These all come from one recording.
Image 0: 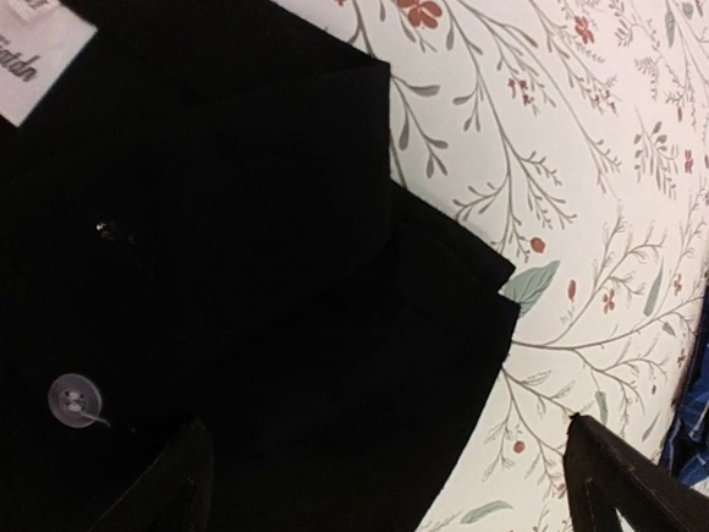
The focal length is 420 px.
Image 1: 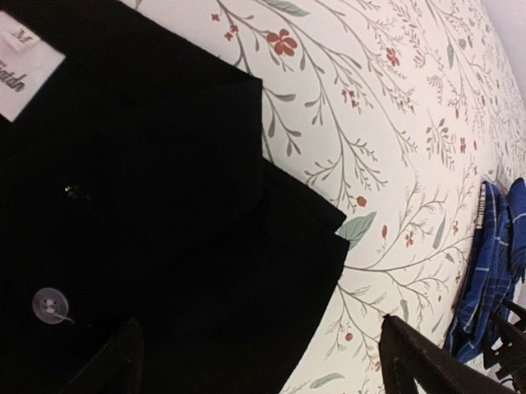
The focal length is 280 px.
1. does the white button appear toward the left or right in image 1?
left
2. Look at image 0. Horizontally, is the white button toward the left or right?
left
